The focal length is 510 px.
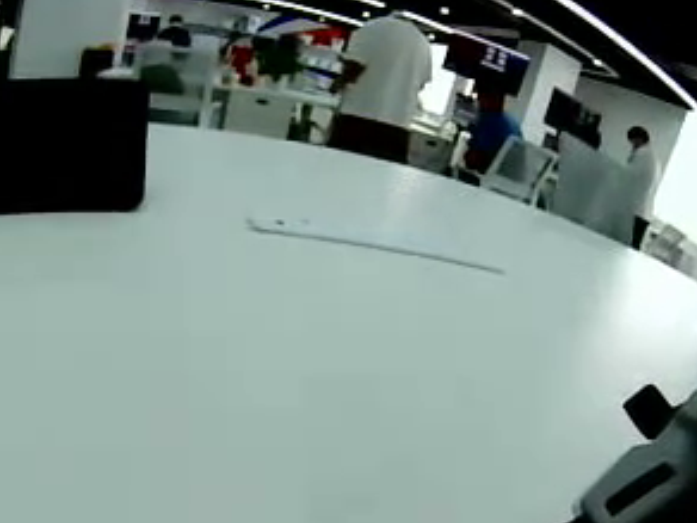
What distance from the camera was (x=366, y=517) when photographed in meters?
0.19

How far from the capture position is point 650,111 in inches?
222.55

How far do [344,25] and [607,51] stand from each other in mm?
3405

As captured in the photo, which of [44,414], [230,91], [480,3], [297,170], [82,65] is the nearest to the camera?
[44,414]

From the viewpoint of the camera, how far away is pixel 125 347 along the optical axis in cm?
25.1

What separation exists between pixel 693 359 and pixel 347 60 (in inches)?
106.65

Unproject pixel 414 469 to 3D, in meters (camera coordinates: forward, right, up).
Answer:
(0.225, 0.032, -0.097)

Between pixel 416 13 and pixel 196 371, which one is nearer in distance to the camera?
pixel 196 371

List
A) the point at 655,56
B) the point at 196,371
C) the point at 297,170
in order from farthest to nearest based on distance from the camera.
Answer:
the point at 655,56 > the point at 297,170 > the point at 196,371

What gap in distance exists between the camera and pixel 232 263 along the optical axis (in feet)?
1.26

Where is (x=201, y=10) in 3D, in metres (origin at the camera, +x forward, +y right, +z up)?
(6.240, -1.874, 3.595)

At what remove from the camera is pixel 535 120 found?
19.886ft

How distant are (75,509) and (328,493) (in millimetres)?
105

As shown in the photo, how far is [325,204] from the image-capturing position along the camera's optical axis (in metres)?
0.63

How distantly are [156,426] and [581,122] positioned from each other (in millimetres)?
4855

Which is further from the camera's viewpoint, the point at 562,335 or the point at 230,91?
the point at 230,91

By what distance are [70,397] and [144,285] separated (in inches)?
4.91

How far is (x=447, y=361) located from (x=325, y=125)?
3396 mm

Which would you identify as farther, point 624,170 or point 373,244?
point 624,170

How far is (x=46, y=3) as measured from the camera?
3.99 metres

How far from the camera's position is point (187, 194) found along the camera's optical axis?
20.71 inches

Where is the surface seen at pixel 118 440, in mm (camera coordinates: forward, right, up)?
(188, -98, -72)

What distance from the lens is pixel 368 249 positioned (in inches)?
19.90
